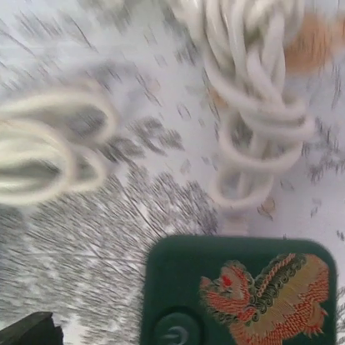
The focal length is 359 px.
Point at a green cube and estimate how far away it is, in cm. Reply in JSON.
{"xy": [241, 325], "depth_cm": 9.6}
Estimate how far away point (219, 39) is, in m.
0.169
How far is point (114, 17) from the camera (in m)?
0.209
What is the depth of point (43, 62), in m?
0.209
